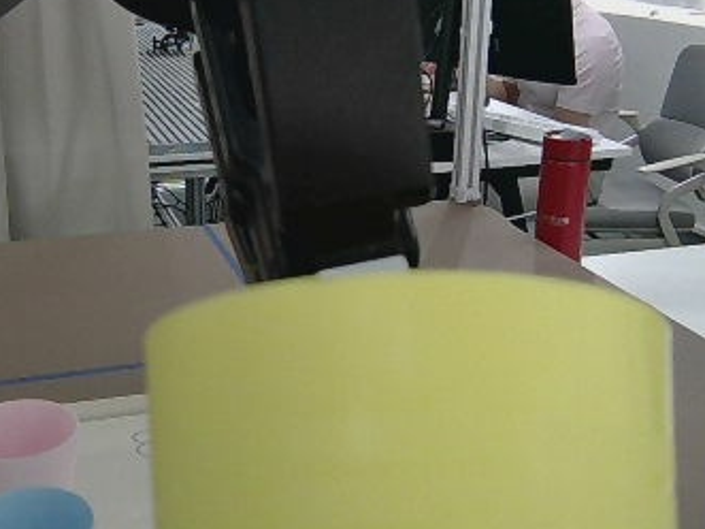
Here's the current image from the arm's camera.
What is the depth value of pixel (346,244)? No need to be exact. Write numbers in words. one hundred eighty-nine millimetres
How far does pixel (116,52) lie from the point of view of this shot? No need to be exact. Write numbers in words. one thousand seven hundred forty-one millimetres
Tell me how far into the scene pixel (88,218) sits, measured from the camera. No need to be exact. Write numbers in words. one thousand eight hundred twenty-five millimetres
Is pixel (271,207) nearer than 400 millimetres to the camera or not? yes
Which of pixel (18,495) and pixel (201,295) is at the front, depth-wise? pixel (18,495)
